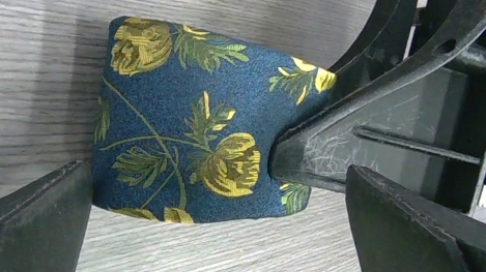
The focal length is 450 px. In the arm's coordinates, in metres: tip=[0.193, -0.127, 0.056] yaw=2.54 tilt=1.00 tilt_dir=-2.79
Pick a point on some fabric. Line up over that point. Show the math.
Fabric: at (204, 93)
Where the gripper would land: (213, 170)
Error right in the image ≈ -0.005 m
Error up in the image ≈ 0.026 m
Image right, in the arm's axes = (cos(yaw), sin(yaw)) = (cos(2.54), sin(2.54)) = (-0.824, 0.566)
Image up, in the arm's axes = (-sin(yaw), cos(yaw)) = (-0.566, -0.824)
Move = error right * image right + error up * image up = -0.005 * (-0.824, 0.566) + 0.026 * (-0.566, -0.824) = (-0.011, -0.024) m
New position = tip + move = (0.193, -0.127) + (-0.011, -0.024) = (0.182, -0.151) m
Length of the move = sqrt((-0.011)^2 + (-0.024)^2) = 0.026 m
Already lined up (within 0.02 m)? 0.026 >= 0.02, so no
